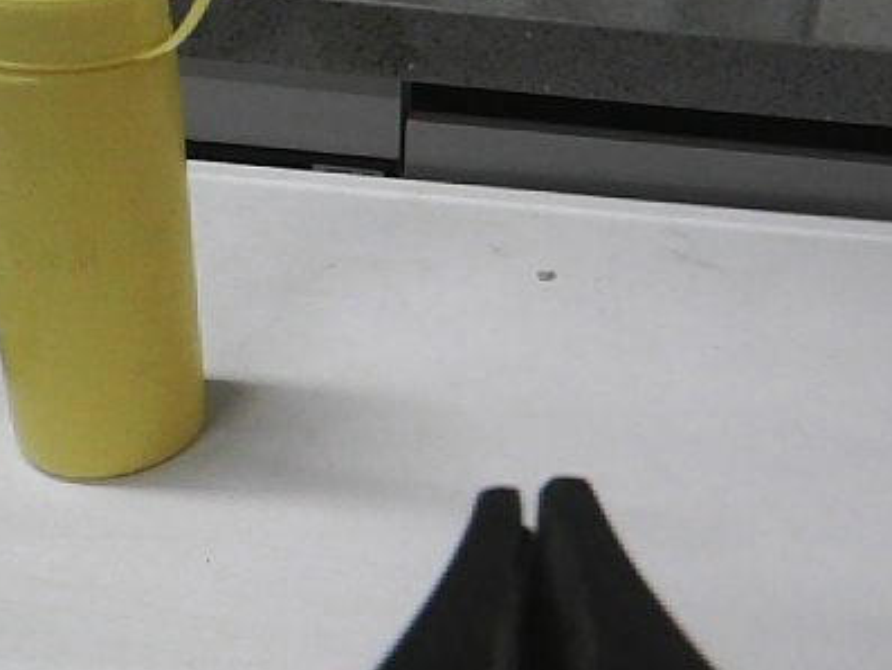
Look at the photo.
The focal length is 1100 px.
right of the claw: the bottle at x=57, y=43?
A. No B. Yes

A. No

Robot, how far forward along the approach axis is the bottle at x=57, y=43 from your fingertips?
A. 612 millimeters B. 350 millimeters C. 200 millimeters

C. 200 millimeters

